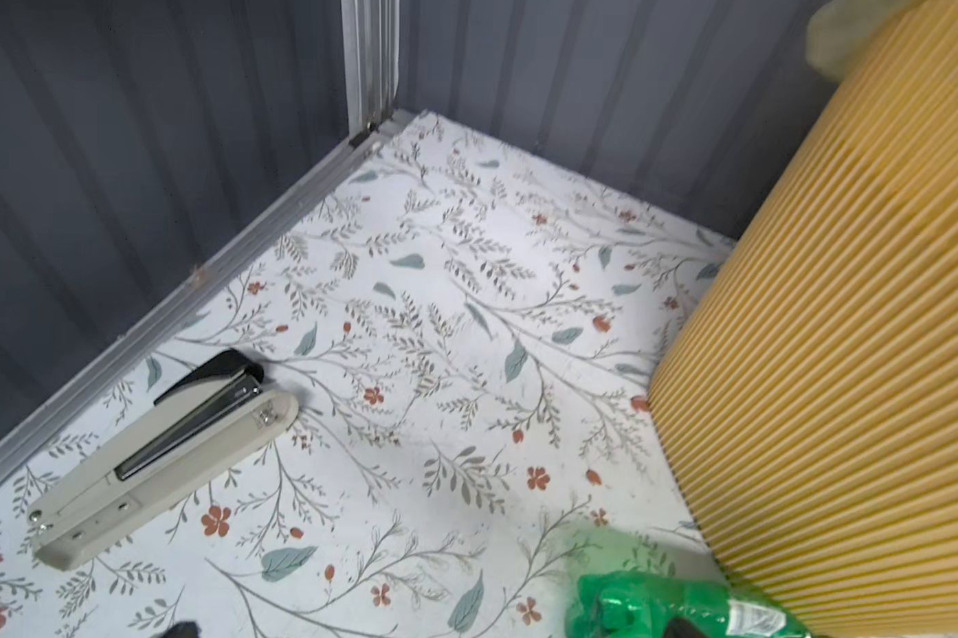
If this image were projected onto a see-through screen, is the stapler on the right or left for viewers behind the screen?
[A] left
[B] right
[B] right
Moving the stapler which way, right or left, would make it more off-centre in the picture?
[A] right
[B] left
[B] left
